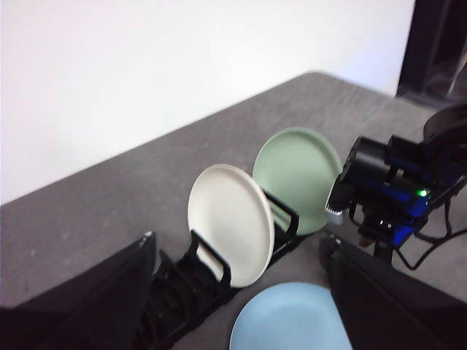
Q: how much up/down does the arm need to go, in the gripper's frame, to face the blue plate seen at (292, 321) straight on
Use m. Round it.
A: down by 0.32 meters
Q: how much left or right till im lined up with the blue plate seen at (292, 321)
Use m. Round it.
A: right by 0.08 meters
Q: How much reach is still needed along the approach axis to get level with the blue plate seen at (292, 321) in m? Round it.
A: 0.29 meters
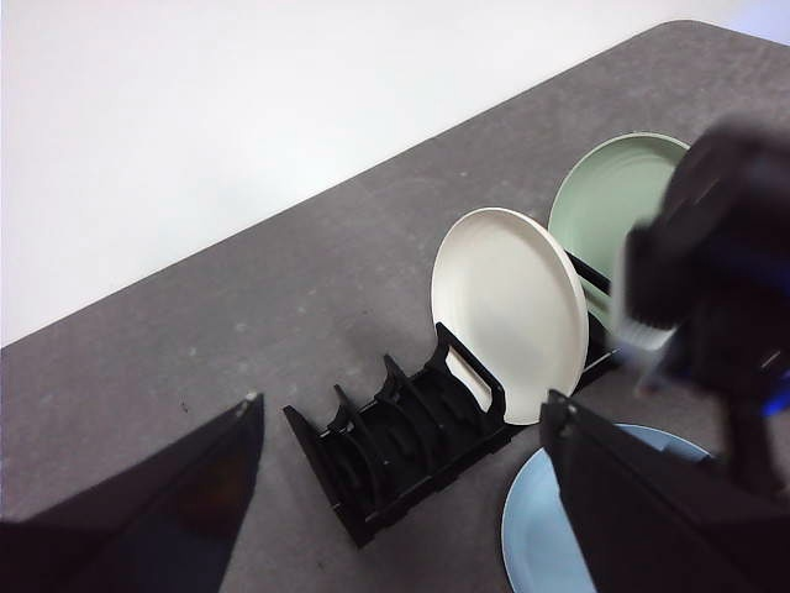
Q: how much up/down does the arm need to go, in the gripper's frame, to face the plate rack seen at (395, 446) straight on
Use m. Round it.
A: down by 0.26 meters
Q: How much reach is still needed along the approach axis to get level with the plate rack seen at (395, 446) in m? Round it.
A: 0.35 meters
